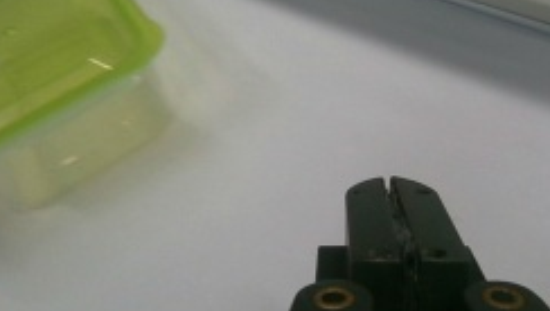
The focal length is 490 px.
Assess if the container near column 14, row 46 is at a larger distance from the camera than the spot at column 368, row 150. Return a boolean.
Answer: True
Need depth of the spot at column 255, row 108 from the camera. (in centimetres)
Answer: 24.4
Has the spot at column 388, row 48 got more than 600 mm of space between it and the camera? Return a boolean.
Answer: False
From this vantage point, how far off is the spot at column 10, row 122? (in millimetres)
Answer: 215
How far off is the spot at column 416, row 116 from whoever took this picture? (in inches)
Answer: 8.4
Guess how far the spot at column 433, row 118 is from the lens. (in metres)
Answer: 0.211
